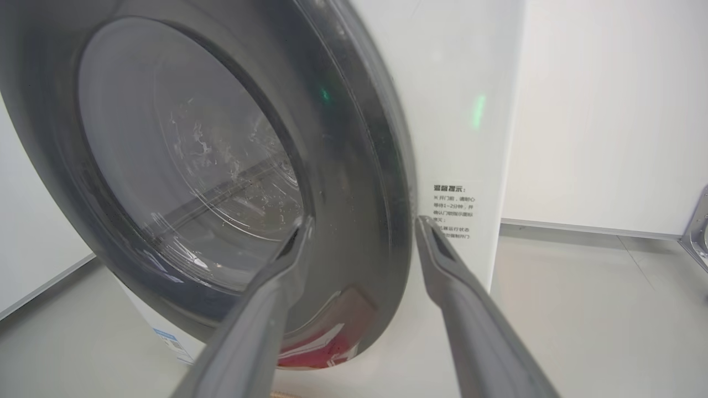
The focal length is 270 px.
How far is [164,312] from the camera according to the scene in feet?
1.196

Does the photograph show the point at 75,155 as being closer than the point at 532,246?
Yes

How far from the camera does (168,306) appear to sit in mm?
354

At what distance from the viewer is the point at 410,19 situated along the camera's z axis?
0.476 ft

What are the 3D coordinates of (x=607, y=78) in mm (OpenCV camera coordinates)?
(524, -290, 535)

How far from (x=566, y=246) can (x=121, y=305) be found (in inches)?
51.05

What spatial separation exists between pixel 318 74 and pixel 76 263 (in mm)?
1167

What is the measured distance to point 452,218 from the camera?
0.196 meters

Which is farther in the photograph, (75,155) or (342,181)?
(75,155)

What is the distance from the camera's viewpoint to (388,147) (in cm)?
14.2

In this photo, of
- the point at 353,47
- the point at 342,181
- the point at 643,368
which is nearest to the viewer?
the point at 353,47

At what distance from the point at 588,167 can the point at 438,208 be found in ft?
2.217

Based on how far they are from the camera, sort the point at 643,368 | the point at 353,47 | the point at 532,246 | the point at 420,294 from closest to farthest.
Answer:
the point at 353,47, the point at 420,294, the point at 643,368, the point at 532,246

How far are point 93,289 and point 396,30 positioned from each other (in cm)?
114.8

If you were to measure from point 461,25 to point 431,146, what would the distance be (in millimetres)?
65

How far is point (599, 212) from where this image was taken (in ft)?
2.220

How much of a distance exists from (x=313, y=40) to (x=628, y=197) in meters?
0.856

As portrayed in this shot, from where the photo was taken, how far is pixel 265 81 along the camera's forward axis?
0.157m

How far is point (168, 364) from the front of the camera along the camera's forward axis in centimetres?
58.9

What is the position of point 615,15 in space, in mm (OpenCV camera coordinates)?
(500, -386, 481)

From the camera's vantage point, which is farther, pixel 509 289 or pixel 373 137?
pixel 509 289

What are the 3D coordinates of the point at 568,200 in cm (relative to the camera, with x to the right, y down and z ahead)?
(55.8, -4.6, 68.9)

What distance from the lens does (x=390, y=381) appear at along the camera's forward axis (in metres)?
0.333
